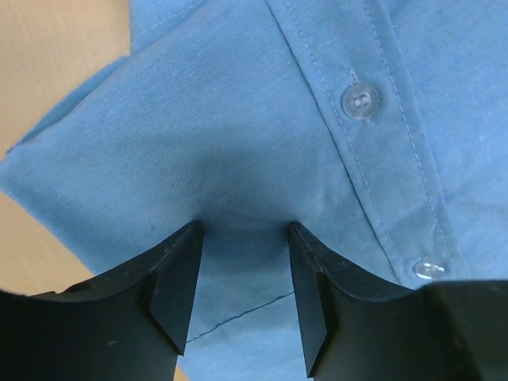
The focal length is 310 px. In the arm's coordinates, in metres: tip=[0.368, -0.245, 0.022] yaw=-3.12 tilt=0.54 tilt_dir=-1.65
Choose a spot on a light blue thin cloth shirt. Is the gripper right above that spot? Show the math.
Light blue thin cloth shirt: at (219, 126)
Spot straight below the gripper: (244, 228)
Error right in the image ~ -0.009 m
Error up in the image ~ 0.049 m
Image right, in the arm's axes = (cos(yaw), sin(yaw)) = (cos(-3.12), sin(-3.12)) = (-1.000, -0.022)
Image up, in the arm's axes = (-sin(yaw), cos(yaw)) = (0.022, -1.000)
Move = error right * image right + error up * image up = -0.009 * (-1.000, -0.022) + 0.049 * (0.022, -1.000) = (0.010, -0.049) m
New position = tip + move = (0.368, -0.245) + (0.010, -0.049) = (0.378, -0.294) m
Distance to move = sqrt(0.010**2 + (-0.049)**2) = 0.050 m
Lined up (within 0.02 m)? 0.050 >= 0.02, so no
